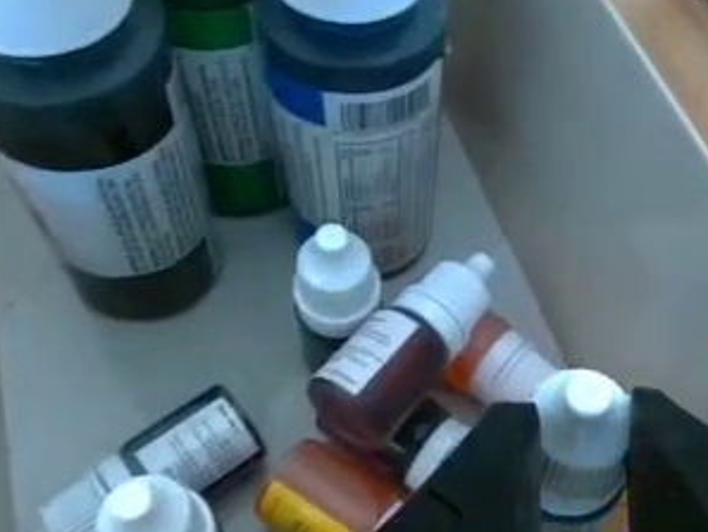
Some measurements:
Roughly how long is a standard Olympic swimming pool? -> A standard Olympic swimming pool is 50 metres long.
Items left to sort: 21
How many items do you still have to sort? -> I still have 21 items to sort.
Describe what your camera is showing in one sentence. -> Several small white-capped dropper bottles and three larger labelled bottles are in a pale container, with my black gripper fingers around one of the small ones.
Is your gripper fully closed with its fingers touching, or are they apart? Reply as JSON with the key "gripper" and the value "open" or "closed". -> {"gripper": "open"}
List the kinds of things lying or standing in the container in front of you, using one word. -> Bottles
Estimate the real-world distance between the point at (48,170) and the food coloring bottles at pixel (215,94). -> 40 mm
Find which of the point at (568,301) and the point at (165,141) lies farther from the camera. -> the point at (568,301)
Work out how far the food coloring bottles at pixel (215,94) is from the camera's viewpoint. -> 172 mm
